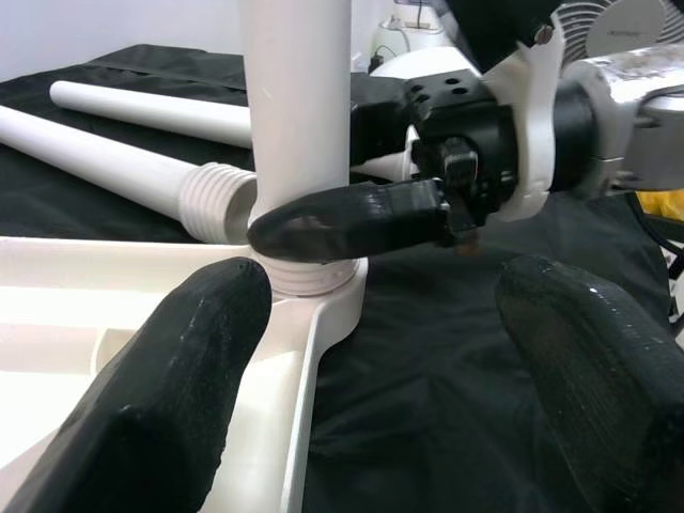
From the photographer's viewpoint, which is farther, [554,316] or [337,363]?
[337,363]

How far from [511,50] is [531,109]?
0.072 ft

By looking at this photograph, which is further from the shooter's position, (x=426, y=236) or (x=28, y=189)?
(x=28, y=189)

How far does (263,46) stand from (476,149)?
0.274 feet

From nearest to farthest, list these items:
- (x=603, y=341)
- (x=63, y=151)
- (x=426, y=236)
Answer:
(x=603, y=341) < (x=426, y=236) < (x=63, y=151)

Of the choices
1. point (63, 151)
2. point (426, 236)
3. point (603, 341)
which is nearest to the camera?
point (603, 341)

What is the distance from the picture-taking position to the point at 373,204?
15.1 centimetres

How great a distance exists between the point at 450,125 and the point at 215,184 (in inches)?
5.12

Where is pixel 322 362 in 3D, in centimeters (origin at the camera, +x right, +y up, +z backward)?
(-0.9, -5.0, -20.9)

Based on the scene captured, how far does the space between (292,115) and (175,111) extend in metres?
0.287

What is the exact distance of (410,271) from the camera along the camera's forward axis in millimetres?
256

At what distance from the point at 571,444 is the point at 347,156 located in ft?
0.399

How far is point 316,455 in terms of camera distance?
17.4cm

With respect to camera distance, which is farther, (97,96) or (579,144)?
(97,96)

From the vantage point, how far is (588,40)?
376 millimetres

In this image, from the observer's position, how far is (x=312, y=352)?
7.10 inches

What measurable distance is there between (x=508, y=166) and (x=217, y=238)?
15.2cm

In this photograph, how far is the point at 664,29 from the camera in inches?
14.14

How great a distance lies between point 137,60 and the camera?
0.627m

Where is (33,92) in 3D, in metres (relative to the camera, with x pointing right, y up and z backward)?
(-0.366, 0.198, -0.524)

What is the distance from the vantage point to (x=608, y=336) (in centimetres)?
6.6

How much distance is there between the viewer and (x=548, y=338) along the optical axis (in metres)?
0.079

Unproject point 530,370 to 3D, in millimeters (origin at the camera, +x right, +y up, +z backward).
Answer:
(38, -22, -86)
